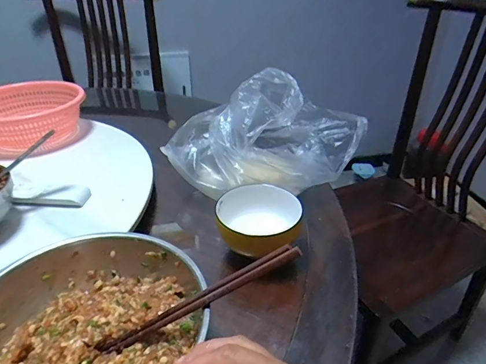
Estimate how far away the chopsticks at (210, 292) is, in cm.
33.2
